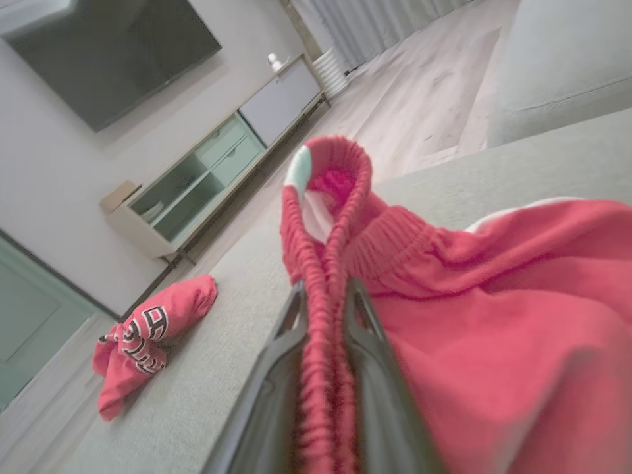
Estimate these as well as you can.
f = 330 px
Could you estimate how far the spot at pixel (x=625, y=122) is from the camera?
0.22 metres
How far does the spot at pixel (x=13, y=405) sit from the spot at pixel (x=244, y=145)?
2.46 metres
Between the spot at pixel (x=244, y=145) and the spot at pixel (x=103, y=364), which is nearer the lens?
The spot at pixel (x=103, y=364)
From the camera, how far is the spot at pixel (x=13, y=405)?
2.16 metres
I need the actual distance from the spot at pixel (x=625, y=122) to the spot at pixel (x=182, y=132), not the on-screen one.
2.48 metres
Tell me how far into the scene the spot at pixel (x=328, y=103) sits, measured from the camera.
3.00 metres
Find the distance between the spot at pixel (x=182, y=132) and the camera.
2.33 metres
